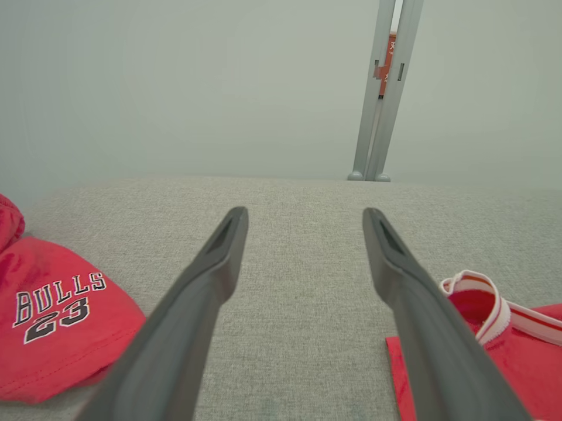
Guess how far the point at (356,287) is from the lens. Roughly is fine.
It's 237 millimeters away.
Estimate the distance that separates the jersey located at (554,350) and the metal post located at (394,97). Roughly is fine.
Somewhere around 566 millimeters.
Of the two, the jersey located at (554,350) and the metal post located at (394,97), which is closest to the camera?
The closer one is the jersey.
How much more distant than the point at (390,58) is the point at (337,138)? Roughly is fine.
Just about 104 millimeters.
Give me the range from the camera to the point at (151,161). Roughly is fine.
Around 722 millimeters.
